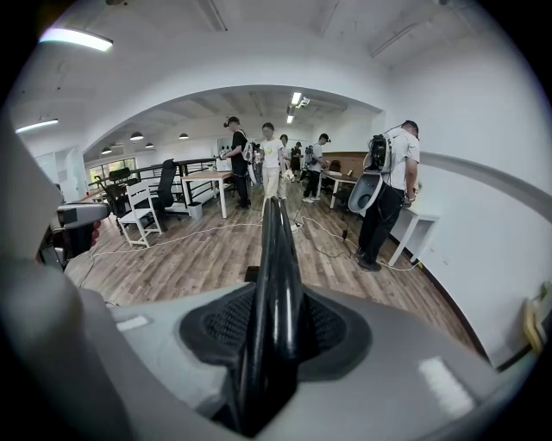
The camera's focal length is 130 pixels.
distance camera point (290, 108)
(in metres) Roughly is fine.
3.95 metres.
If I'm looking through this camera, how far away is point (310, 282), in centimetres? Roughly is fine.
120 centimetres.
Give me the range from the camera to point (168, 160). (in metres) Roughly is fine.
1.84 metres.
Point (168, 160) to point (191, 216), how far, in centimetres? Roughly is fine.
115 centimetres.
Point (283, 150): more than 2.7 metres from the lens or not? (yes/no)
No.
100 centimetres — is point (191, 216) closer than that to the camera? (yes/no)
No.
